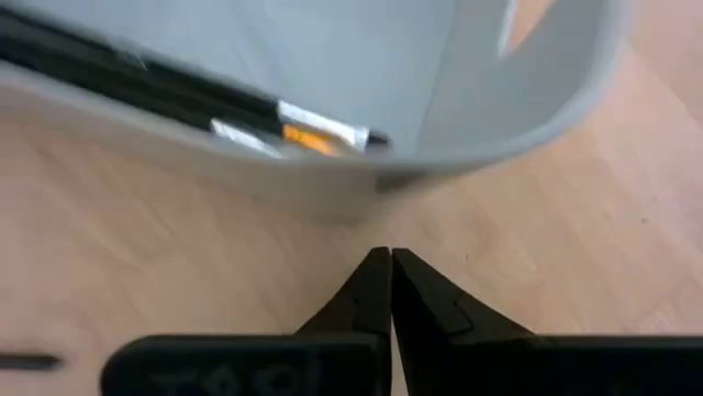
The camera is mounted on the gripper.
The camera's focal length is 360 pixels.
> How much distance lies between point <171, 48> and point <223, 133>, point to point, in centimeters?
4.0 centimeters.
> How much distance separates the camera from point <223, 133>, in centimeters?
11.0 centimeters.
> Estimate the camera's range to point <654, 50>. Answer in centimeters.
14.7 centimeters.
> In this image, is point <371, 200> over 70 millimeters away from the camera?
Yes.
